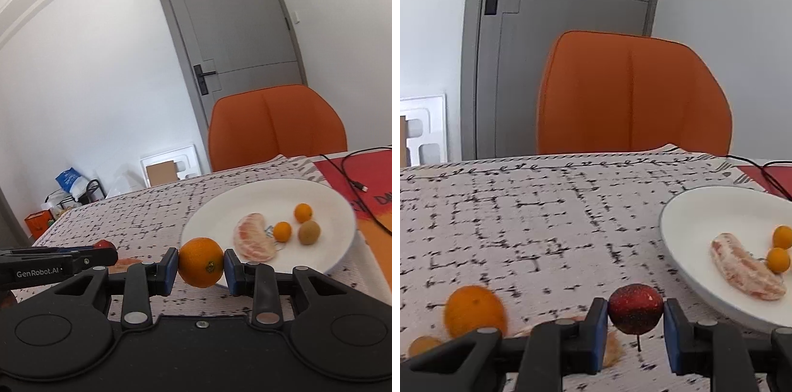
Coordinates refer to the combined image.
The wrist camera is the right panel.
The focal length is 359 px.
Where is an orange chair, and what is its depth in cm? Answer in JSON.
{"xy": [631, 93], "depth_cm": 76.2}
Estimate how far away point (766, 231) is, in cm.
36.2
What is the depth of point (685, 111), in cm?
81.4
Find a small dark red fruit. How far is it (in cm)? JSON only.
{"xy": [635, 307], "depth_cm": 13.5}
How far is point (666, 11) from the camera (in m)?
1.451
